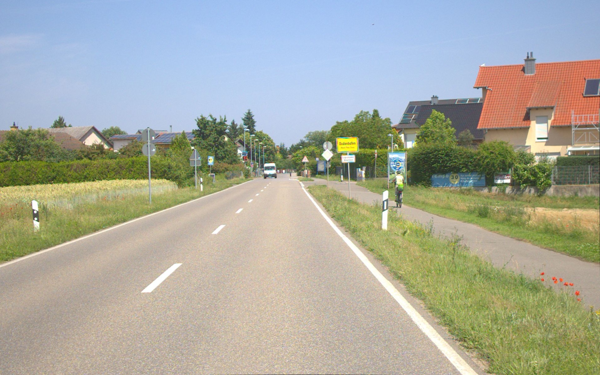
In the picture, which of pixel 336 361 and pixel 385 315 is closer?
pixel 336 361

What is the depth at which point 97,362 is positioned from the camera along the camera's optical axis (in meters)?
8.38

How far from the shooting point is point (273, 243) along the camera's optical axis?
21.3 m

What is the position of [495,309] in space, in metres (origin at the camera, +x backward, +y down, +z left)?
(-10.61, 1.24, -1.96)

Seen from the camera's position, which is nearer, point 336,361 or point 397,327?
point 336,361

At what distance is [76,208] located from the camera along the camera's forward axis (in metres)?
32.9

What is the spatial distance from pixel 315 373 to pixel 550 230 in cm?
2370

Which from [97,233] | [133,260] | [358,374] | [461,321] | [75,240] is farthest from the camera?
[97,233]

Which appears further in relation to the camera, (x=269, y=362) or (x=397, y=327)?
(x=397, y=327)

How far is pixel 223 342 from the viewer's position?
933cm

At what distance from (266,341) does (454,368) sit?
188cm

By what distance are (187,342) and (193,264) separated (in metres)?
7.50

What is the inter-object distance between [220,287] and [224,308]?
221cm

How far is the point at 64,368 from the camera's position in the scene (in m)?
8.06

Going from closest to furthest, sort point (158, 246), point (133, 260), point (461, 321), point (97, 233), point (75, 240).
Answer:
point (461, 321) → point (133, 260) → point (158, 246) → point (75, 240) → point (97, 233)

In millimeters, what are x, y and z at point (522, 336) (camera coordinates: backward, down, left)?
(-8949, 1267, -1880)

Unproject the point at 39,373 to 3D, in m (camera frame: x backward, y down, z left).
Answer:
(-7.94, 1.40, 1.92)

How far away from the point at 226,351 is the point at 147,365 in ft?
2.53

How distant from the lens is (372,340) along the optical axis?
938 centimetres

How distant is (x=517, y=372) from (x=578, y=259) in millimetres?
15473

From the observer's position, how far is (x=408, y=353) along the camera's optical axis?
8.70 m

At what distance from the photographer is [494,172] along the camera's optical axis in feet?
245

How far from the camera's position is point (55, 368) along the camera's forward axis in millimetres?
8056
